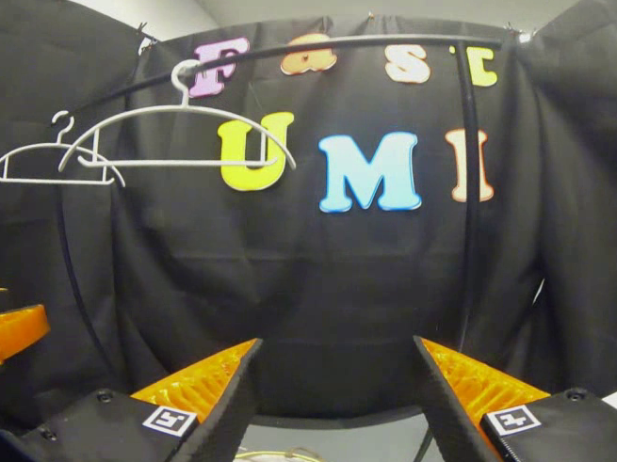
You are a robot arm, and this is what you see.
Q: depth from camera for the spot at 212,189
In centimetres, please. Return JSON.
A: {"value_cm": 98.8}
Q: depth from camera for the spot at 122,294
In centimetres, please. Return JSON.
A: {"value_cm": 104.0}
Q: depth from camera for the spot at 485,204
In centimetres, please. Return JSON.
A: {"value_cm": 91.0}
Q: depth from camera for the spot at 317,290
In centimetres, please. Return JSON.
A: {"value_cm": 95.2}
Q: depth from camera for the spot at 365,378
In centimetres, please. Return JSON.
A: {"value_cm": 95.7}
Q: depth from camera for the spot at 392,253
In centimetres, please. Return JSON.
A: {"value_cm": 93.8}
